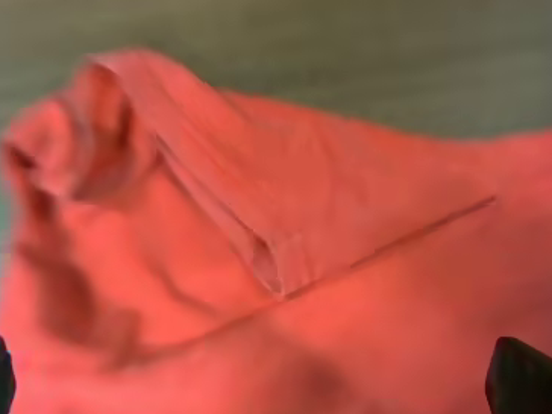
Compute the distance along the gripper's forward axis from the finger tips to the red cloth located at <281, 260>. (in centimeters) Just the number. 10.8
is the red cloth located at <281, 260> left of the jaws No
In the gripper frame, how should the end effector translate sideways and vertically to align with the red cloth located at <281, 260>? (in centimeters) 1.3 to the right / 5.0 down
